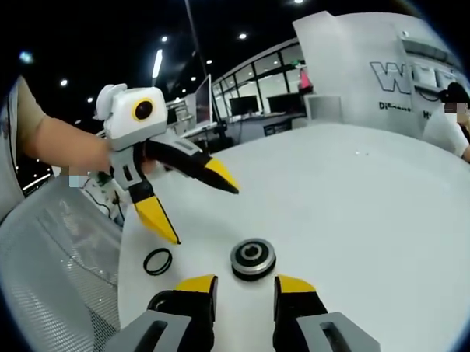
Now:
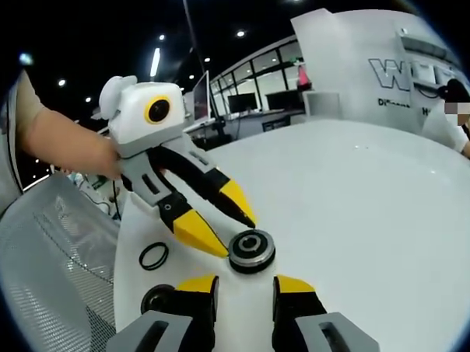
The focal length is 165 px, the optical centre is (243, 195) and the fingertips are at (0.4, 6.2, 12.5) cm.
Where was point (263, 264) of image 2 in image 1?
[264, 271]
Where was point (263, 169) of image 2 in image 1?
[264, 174]
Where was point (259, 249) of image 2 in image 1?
[260, 258]
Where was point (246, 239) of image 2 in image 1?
[248, 248]
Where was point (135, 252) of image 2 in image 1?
[138, 256]
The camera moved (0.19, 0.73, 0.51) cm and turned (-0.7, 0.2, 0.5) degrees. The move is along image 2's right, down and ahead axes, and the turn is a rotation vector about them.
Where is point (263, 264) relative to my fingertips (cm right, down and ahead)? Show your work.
Match in image 1: (264, 271)
Lens distortion: small
With the camera's turn undone = (264, 271) rotated by (0.7, -0.2, -0.5) degrees = (264, 268)
Shift in y = 268 − 264 = 4 px, too small to triangulate
Depth ≈ 12.7 cm
Right of the camera ≈ 1.6 cm
Down from the camera ≈ 5.7 cm
From the fingertips = (right, down, depth) − fingertips = (1.6, 5.7, 12.7) − (0.4, 6.2, 12.5) = (1.2, -0.5, 0.2) cm
Between the fingers? yes
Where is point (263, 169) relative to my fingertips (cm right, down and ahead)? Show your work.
Match in image 1: (264, 174)
Lens distortion: small
With the camera's turn undone = (264, 174) rotated by (0.7, -0.2, -0.5) degrees = (263, 172)
Shift in y = 172 − 169 = 3 px, too small to triangulate
Depth ≈ 33.6 cm
Right of the camera = (x − centre x) × depth / focal length = (263 − 243) × 33.6 / 165 = 4.1 cm
Down from the camera = (y − centre y) × depth / focal length = (169 − 195) × 33.6 / 165 = -5.3 cm
From the fingertips = (right, down, depth) − fingertips = (4.1, -5.3, 33.6) − (0.4, 6.2, 12.5) = (3.7, -11.5, 21.1) cm
Between the fingers? no
